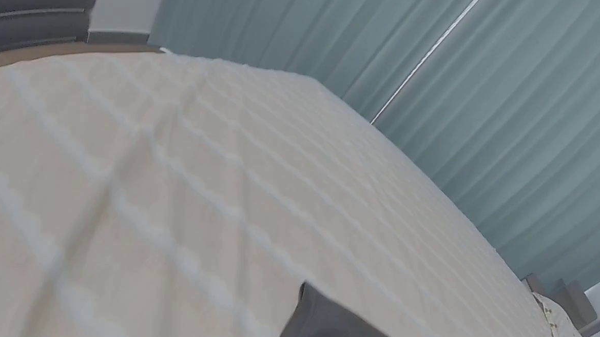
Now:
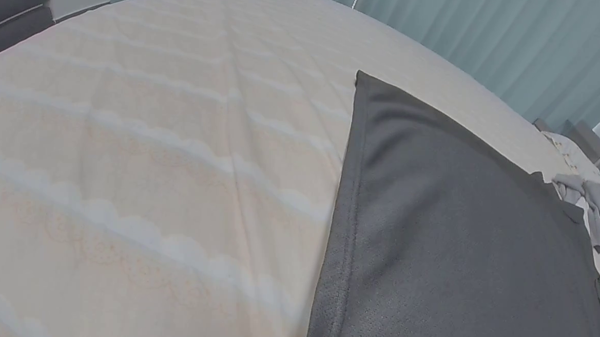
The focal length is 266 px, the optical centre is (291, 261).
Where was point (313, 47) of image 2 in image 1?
[269, 207]
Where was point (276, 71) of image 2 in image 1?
[142, 289]
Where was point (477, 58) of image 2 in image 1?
[485, 204]
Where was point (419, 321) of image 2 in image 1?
out of view
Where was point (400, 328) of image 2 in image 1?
out of view
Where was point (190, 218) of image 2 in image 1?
out of view
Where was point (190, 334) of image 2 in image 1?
out of view
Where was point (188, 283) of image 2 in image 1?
out of view
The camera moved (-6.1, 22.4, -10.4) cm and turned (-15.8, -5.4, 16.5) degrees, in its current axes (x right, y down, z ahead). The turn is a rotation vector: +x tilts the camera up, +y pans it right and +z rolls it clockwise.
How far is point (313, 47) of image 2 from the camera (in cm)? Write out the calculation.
Same point in image 1: (269, 207)
Lens distortion: too large to triangulate
Depth ≈ 36.5 cm
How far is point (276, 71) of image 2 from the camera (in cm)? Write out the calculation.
Same point in image 1: (142, 289)
Lens distortion: too large to triangulate
Depth ≈ 27.4 cm
